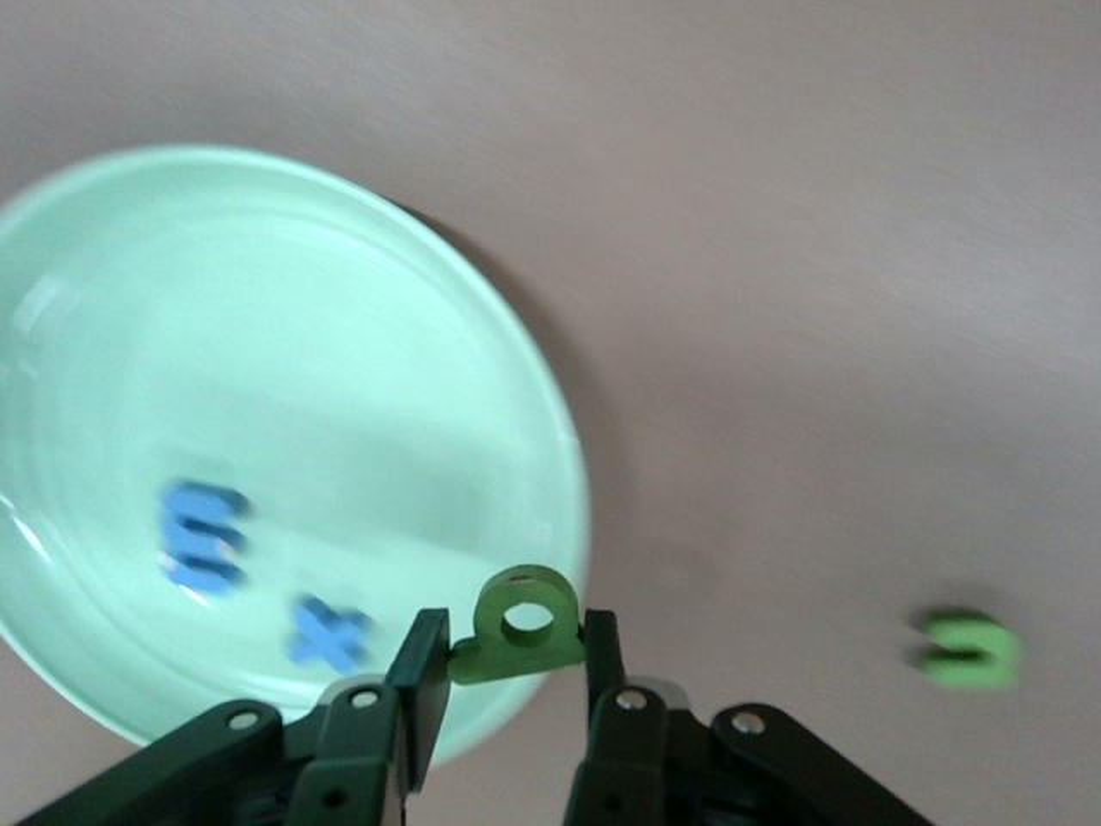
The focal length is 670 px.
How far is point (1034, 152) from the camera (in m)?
0.176
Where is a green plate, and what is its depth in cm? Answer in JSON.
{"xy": [227, 317], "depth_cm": 20.3}
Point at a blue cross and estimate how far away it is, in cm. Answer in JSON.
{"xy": [331, 635], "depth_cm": 22.4}
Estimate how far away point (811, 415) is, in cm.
20.1
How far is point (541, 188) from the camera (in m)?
0.189
